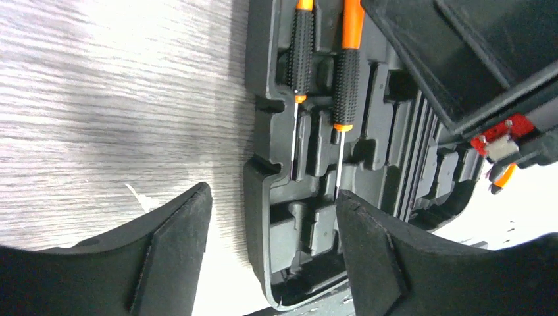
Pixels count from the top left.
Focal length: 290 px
width (the ribbed grip at [345, 90]) (millimetres)	14
Euclidean distance the screwdriver at [347, 72] to the ribbed grip at [345, 90] (millimetres)	10
length of the ribbed grip at [345, 90] (millimetres)	43
distance camera to the screwdriver at [347, 72] (millimetres)	163
